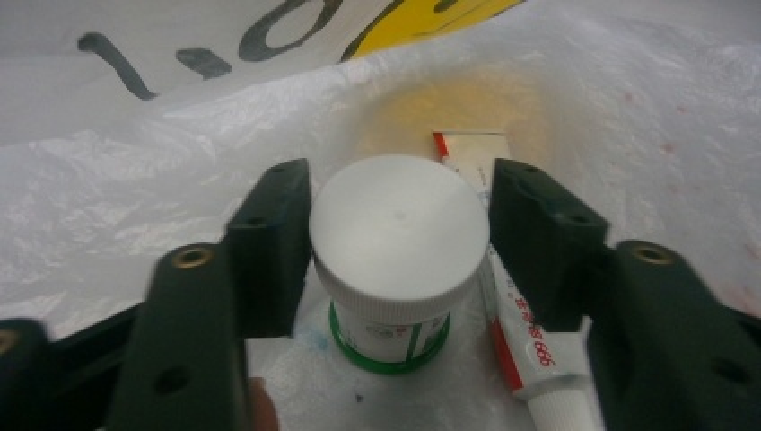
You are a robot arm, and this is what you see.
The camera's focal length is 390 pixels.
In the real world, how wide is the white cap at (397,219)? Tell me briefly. Probably around 3.4 centimetres.
